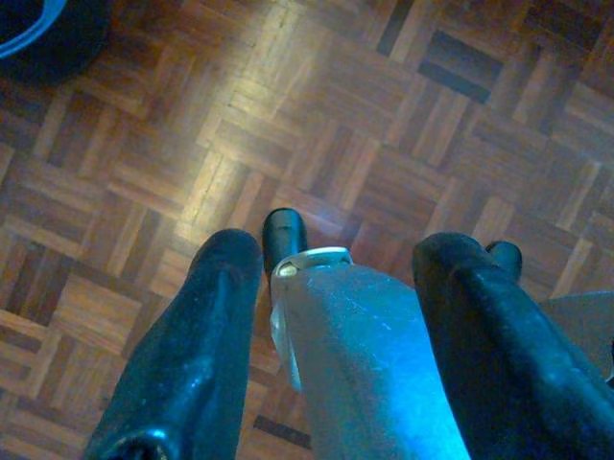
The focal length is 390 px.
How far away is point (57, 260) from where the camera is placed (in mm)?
646

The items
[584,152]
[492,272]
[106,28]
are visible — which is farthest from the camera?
[584,152]

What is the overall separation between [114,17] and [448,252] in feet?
2.329

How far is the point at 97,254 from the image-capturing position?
0.648 metres

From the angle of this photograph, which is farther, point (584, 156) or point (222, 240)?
point (584, 156)

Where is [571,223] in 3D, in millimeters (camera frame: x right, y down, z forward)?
(457, -14, 678)

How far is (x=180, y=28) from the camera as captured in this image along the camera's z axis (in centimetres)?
61.5

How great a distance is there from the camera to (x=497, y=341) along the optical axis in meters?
0.062

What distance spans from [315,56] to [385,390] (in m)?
0.616

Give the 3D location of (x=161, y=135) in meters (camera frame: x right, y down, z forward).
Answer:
(-0.243, -0.156, 0.632)

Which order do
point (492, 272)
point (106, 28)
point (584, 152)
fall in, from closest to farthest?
1. point (492, 272)
2. point (106, 28)
3. point (584, 152)

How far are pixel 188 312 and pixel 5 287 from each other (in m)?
0.767

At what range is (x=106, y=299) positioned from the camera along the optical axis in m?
0.652

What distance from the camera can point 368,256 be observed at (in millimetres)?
667

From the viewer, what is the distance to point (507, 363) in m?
0.060

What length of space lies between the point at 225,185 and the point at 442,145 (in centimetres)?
36.9

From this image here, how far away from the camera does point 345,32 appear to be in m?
0.630

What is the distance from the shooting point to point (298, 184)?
0.647m

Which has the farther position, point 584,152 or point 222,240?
point 584,152

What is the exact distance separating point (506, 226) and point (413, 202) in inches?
6.74

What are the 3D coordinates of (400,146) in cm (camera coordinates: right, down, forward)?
(15.0, -14.3, 65.1)

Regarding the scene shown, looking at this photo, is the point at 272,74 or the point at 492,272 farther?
the point at 272,74

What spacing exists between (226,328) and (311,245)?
59.4 cm
